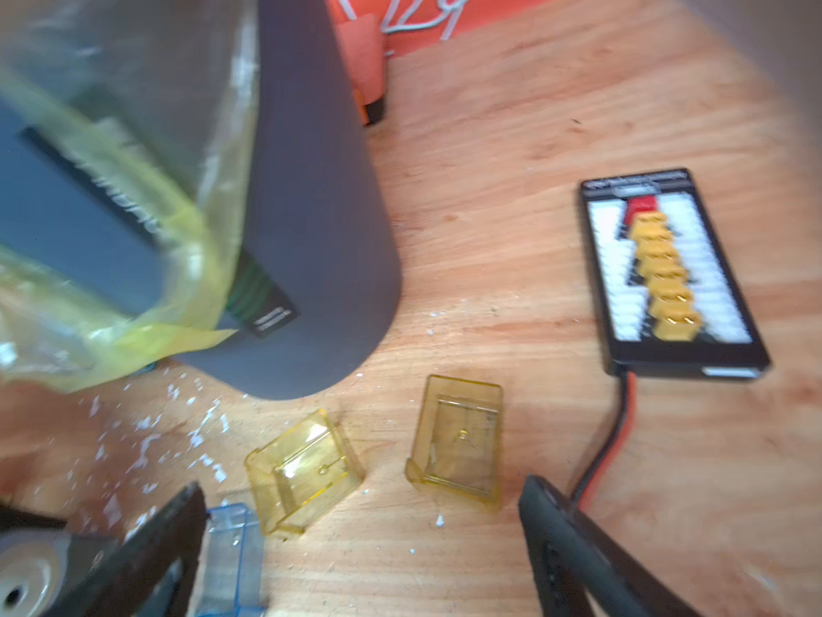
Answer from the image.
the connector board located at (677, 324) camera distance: 7 in
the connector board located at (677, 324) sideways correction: right 7 in
